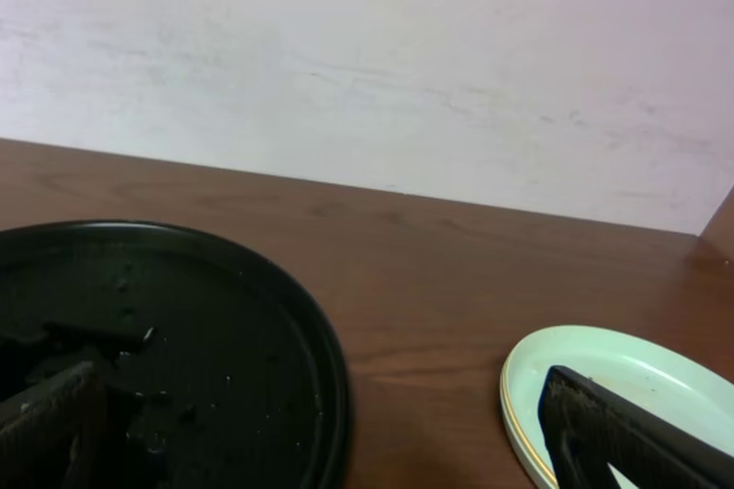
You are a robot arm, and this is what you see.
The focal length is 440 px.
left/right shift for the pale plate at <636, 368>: right by 25.0 centimeters
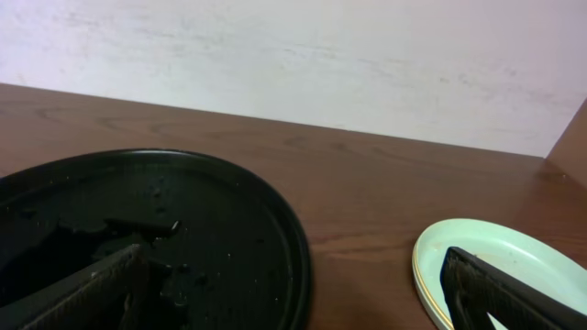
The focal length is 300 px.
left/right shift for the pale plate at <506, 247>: right by 25.0 centimeters
